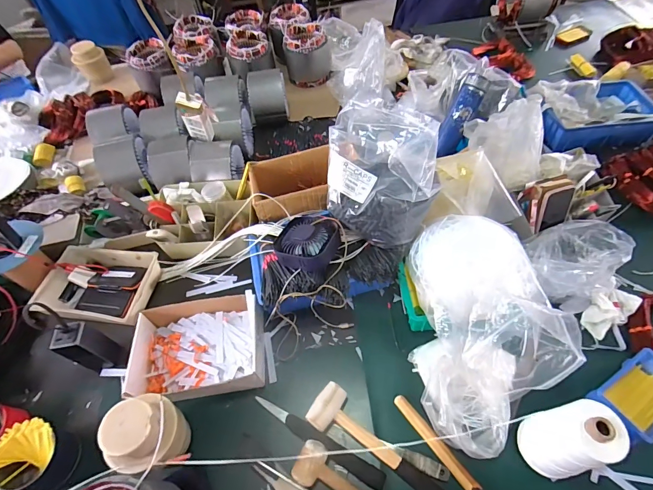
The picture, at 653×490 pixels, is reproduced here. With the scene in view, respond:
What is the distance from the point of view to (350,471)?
0.602 meters

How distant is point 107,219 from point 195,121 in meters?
0.341

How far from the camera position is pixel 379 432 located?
2.057 ft

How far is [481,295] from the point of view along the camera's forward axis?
0.515m

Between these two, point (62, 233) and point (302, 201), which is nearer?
point (302, 201)

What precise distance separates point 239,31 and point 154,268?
905 millimetres

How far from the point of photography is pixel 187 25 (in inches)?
51.41

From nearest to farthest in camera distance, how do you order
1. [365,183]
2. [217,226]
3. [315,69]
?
[365,183] < [217,226] < [315,69]

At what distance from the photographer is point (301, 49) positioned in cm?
119.3

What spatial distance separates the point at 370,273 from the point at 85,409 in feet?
2.051

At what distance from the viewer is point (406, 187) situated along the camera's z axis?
66.8 cm

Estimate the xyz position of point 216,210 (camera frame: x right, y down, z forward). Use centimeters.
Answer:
(-26.5, -8.3, 85.8)

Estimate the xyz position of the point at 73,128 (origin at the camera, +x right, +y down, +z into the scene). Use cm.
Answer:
(-84.7, -39.0, 120.2)

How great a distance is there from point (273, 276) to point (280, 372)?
0.197m

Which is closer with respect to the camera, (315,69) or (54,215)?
(54,215)

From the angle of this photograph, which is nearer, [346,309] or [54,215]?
[346,309]

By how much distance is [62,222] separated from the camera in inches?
36.25

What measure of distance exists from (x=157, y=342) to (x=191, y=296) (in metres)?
0.123

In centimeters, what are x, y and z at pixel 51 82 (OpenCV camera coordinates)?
(-101.2, -59.7, 132.1)

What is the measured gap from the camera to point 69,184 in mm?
1039

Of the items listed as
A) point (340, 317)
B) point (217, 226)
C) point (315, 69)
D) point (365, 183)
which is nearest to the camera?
point (365, 183)

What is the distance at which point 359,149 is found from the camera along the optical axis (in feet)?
2.291

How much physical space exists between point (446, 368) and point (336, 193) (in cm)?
38.4
